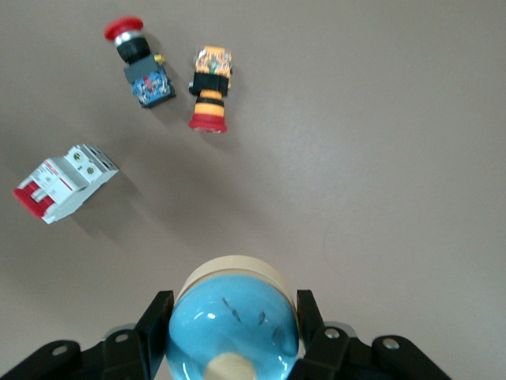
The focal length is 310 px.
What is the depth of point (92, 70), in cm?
31.1
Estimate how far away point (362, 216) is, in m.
0.344
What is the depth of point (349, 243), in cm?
34.9
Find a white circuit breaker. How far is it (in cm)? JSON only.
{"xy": [55, 190], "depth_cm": 26.7}
